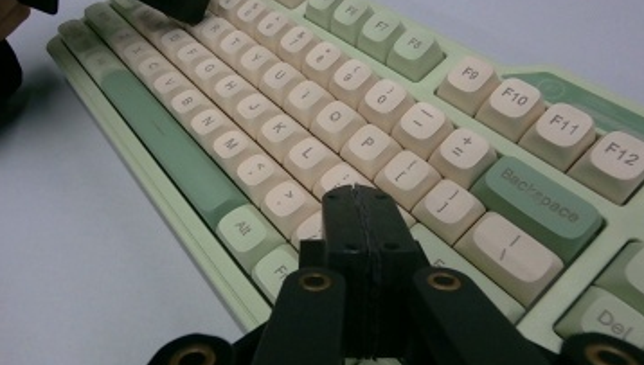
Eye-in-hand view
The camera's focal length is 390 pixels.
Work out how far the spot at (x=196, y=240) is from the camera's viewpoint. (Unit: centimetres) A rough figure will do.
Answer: 15 centimetres
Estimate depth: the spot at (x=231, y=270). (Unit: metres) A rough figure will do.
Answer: 0.14 metres
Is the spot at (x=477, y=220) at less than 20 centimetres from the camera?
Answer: yes
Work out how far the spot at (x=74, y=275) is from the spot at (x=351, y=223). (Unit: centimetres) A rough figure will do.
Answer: 15 centimetres
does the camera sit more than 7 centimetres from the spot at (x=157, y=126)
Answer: yes
